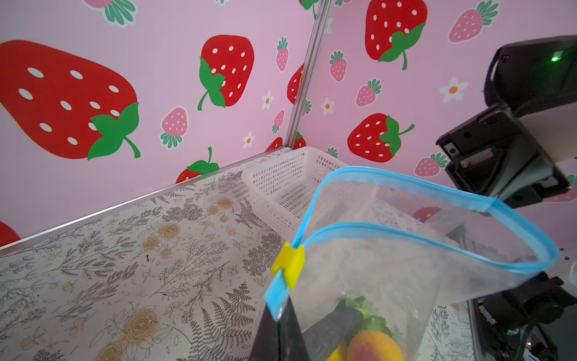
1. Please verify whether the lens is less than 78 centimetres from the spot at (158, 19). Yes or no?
yes
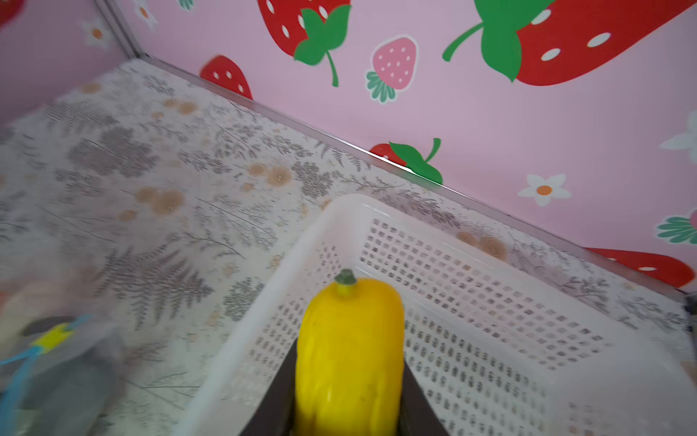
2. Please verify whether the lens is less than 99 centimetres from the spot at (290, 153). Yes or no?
yes
